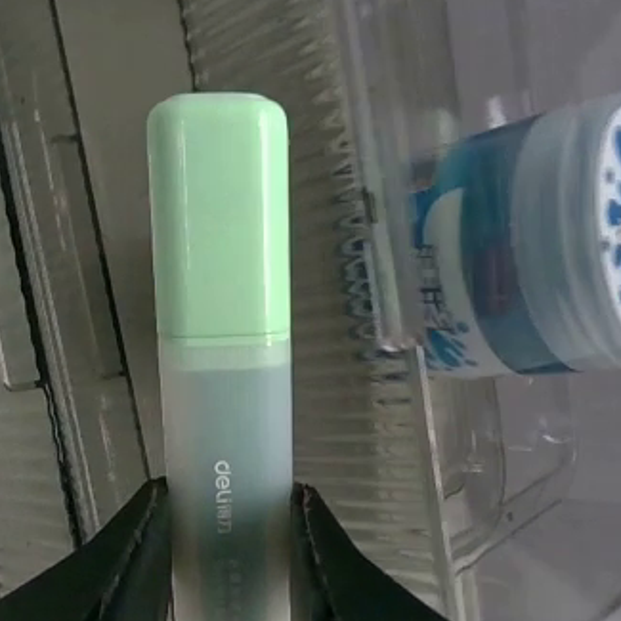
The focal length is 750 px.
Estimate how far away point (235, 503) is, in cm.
13.6
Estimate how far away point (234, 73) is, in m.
0.163
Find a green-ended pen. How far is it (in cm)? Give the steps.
Position in the image: (218, 148)
Edges: (163, 409), (291, 407)
Apparent span = sqrt((291 - 163)^2 + (409 - 407)^2) = 128 px
Actual span ≈ 2.3 cm
Depth = focal length * actual span / apparent span = 750 * 2.3 / 128 = 13.5 cm
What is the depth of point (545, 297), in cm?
16.7
